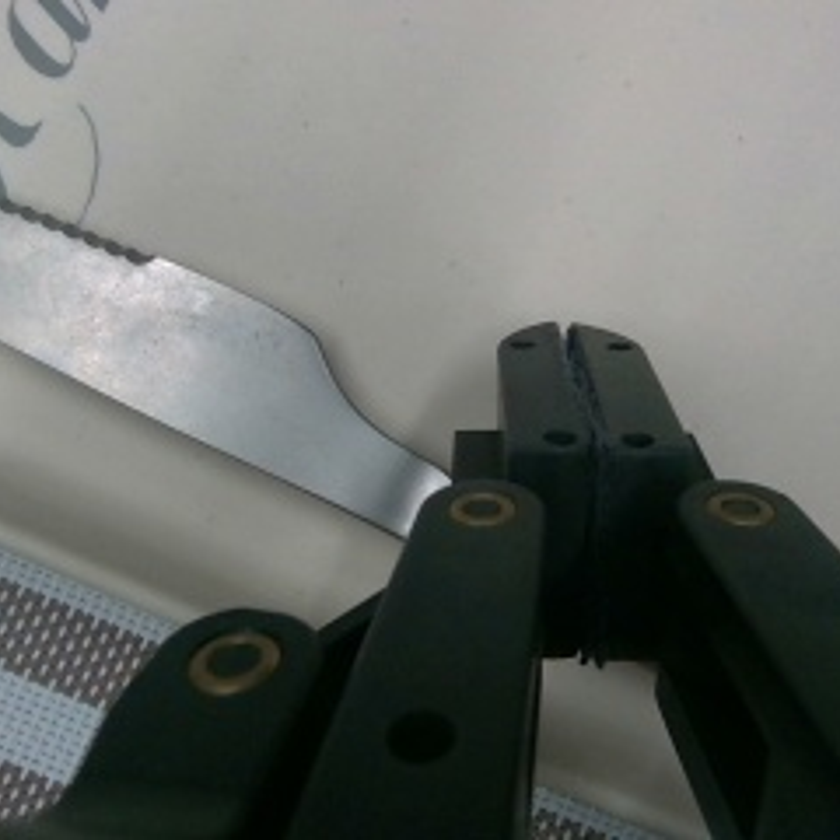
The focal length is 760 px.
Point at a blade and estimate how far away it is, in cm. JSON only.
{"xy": [120, 320], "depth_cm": 10.8}
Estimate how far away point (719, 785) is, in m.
0.068
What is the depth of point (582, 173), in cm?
11.5
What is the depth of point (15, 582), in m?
0.109
